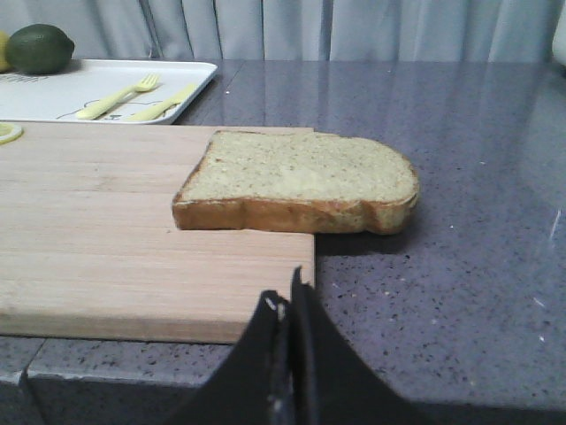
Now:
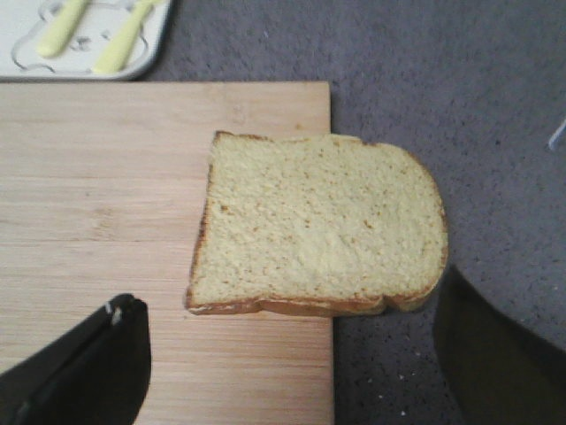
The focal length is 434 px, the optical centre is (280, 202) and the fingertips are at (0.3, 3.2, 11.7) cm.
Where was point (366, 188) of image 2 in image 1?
[344, 155]
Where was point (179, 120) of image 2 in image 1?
[186, 140]
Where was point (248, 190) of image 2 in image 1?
[240, 153]
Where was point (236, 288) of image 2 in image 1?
[223, 193]
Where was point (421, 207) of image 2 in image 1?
[392, 165]
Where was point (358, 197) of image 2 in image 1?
[337, 158]
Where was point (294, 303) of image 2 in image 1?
[277, 202]
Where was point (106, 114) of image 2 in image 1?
[124, 136]
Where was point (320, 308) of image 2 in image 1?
[301, 207]
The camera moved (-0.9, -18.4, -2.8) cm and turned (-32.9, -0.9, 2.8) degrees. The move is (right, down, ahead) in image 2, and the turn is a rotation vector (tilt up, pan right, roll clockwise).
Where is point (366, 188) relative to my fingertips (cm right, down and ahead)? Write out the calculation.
In image 1: (344, 155)
Lens distortion: small
Corrected for the turn = (344, 155) rotated by (32.9, 0.9, -2.8) degrees = (360, -156)
Parallax in y = -156 - 188 = -344 px
Pixels from centre = -156 - 202 = -358 px
Depth = (focal length × move down - pixels from centre × move ahead) / parallax = (434 × (-18.4) - (-358) × (-2.8)) / (-344) = (-7985.6 - 1002.4) / (-344) = -8988 / (-344) = 26.1 cm
Right of the camera = (x - centre x) × depth / focal length = (366 - 280) × 26.1 / 434 = 5.2 cm
Down from the camera = (y - centre y) × depth / focal length = (188 - 202) × 26.1 / 434 = -0.8 cm
From the fingertips = (right, down, depth) - fingertips = (5.2, -0.8, 26.1) - (0.3, 3.2, 11.7) = (4.9, -4.0, 14.4) cm
Between the fingers? no
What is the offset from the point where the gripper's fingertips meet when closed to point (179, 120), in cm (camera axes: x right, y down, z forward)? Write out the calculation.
In image 1: (186, 140)
Lens distortion: small
Corrected for the turn = (186, 140) rotated by (32.9, 0.9, -2.8) degrees = (154, -167)
Parallax in y = -167 - 120 = -287 px
Pixels from centre = -167 - 202 = -369 px
Depth = (focal length × move down - pixels from centre × move ahead) / parallax = (434 × (-18.4) - (-369) × (-2.8)) / (-287) = (-7985.6 - 1033.2) / (-287) = -9018.8 / (-287) = 31.4 cm
Right of the camera ≈ -7.2 cm
Down from the camera ≈ -5.8 cm
From the fingertips = (right, down, depth) - fingertips = (-7.2, -5.8, 31.4) - (0.3, 3.2, 11.7) = (-7.5, -9.0, 19.7) cm
Between the fingers? no
